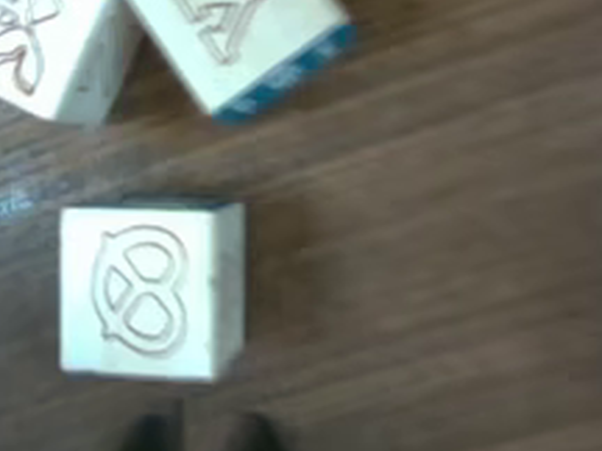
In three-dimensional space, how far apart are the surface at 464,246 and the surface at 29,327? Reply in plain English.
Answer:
The straight-line distance between the surface at 464,246 and the surface at 29,327 is 9.4 centimetres.
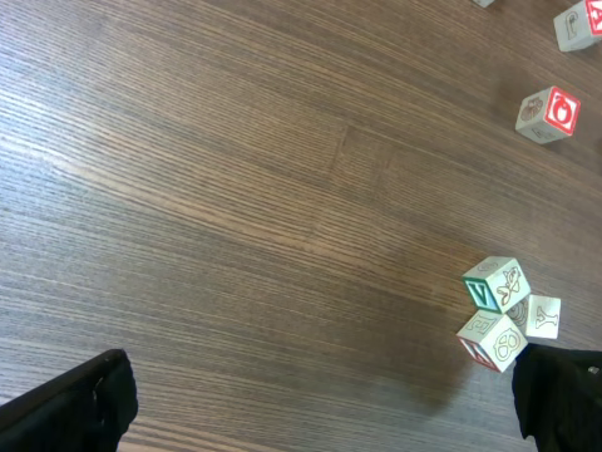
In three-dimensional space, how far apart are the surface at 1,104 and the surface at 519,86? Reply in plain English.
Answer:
The straight-line distance between the surface at 1,104 and the surface at 519,86 is 36.0 centimetres.
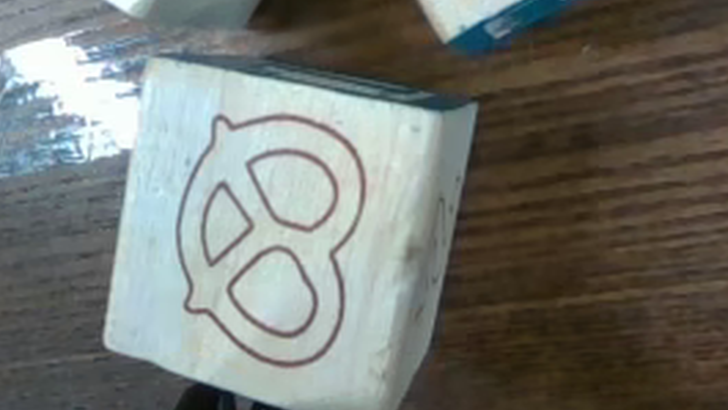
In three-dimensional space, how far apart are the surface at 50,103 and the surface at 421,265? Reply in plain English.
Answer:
The straight-line distance between the surface at 50,103 and the surface at 421,265 is 6.5 centimetres.
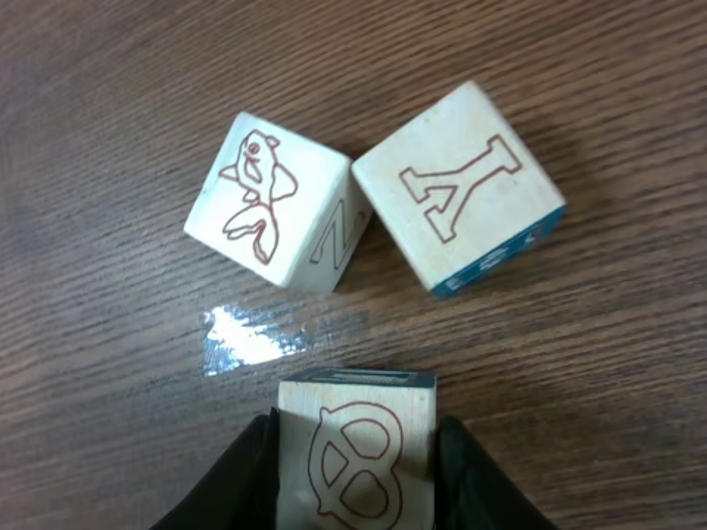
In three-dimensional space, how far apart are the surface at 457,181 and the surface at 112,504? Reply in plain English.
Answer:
The straight-line distance between the surface at 457,181 and the surface at 112,504 is 13.6 centimetres.
